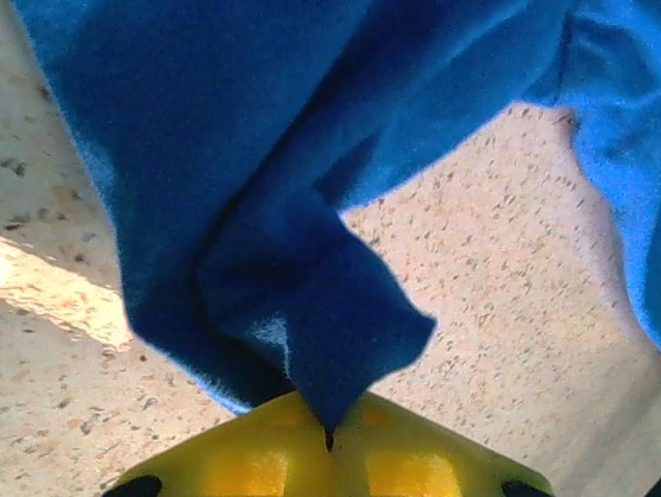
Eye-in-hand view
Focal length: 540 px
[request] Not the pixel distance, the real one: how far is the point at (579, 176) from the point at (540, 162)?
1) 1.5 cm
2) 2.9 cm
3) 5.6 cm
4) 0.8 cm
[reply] 2) 2.9 cm
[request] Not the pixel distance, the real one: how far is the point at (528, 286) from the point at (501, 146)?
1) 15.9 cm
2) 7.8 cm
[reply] 2) 7.8 cm
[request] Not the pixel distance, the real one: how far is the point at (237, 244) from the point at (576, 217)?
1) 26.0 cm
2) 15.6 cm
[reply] 2) 15.6 cm
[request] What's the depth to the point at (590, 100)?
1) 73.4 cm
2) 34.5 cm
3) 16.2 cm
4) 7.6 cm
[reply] 3) 16.2 cm
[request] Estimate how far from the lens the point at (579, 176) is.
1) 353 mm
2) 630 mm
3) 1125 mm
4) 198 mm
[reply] 4) 198 mm
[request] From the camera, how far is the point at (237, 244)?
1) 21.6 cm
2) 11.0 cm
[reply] 2) 11.0 cm
